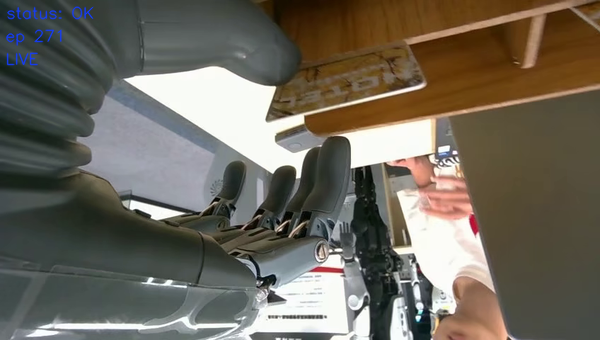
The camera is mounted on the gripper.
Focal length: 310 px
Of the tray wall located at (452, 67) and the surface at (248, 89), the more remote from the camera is the surface at (248, 89).
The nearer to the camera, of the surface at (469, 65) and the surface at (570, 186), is the surface at (469, 65).
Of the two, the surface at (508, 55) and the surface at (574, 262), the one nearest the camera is the surface at (508, 55).
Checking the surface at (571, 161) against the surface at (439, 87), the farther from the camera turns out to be the surface at (571, 161).
